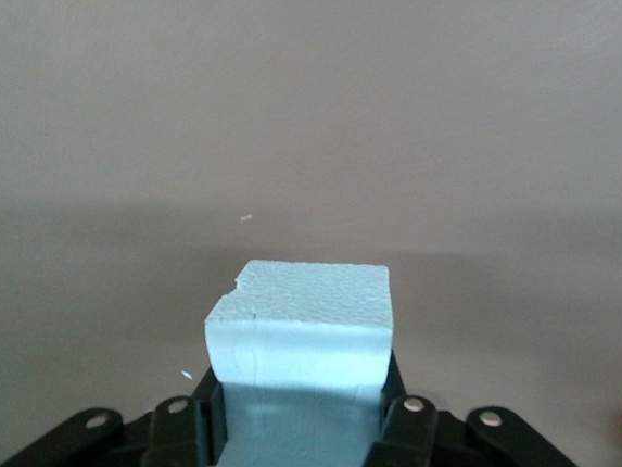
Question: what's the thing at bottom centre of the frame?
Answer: A pale blue foam-like block

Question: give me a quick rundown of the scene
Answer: A pale blue, foam-like block with a chipped edge sits between two black gripper fingers at the bottom of the frame. Behind it is a plain greyish surface with soft shadows and a couple of tiny light-coloured bits on it.

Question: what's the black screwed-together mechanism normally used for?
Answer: It's normally used to grip and hold objects.

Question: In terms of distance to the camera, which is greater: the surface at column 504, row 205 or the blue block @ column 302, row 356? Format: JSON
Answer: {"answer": "surface at column 504, row 205"}

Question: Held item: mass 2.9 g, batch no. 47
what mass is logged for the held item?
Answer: 2.9 g

